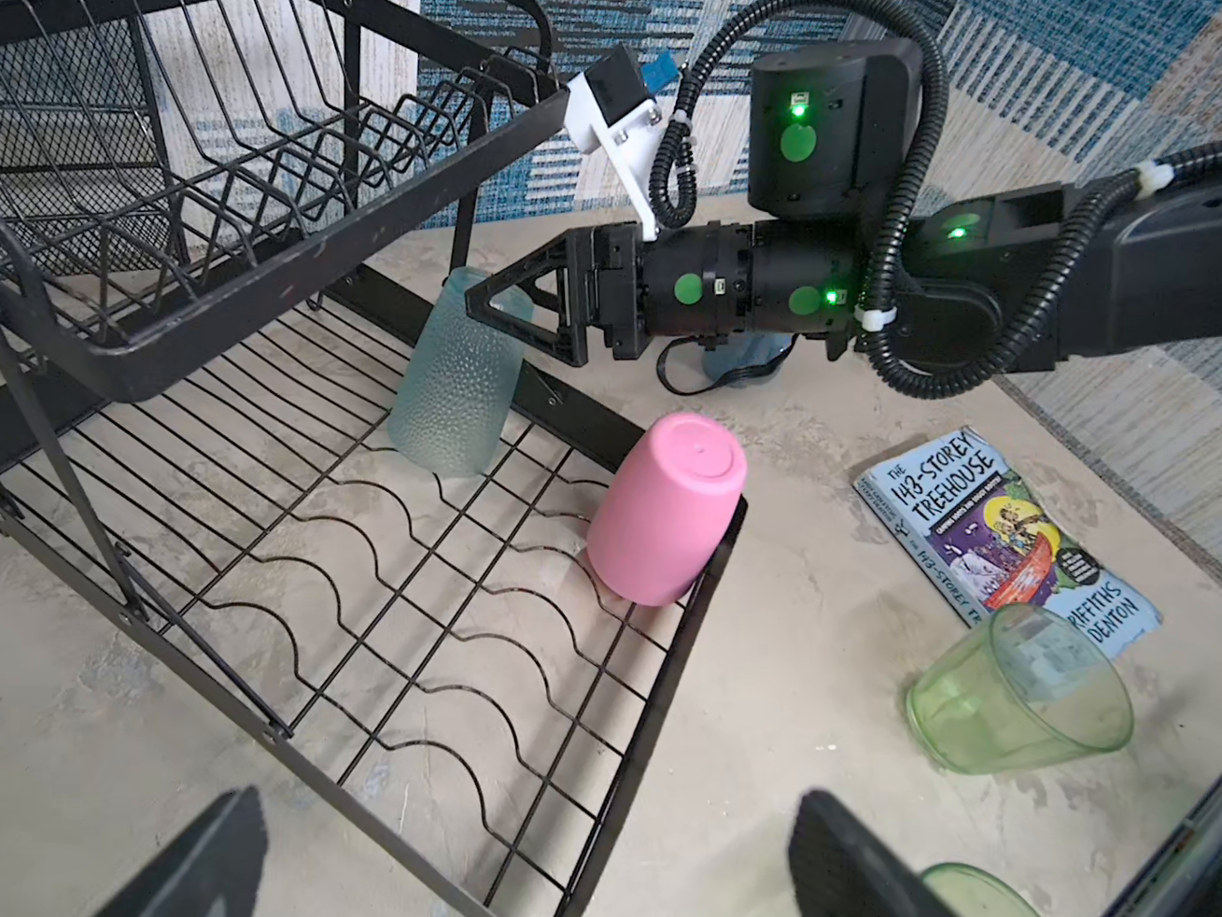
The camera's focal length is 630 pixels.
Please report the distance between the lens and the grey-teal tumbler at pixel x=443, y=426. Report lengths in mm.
Roughly 431 millimeters
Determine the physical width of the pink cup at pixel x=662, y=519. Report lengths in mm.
Roughly 70 millimeters
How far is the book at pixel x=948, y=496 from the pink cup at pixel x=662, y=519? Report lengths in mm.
Roughly 320 millimeters
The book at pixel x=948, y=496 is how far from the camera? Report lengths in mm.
Roughly 525 millimeters
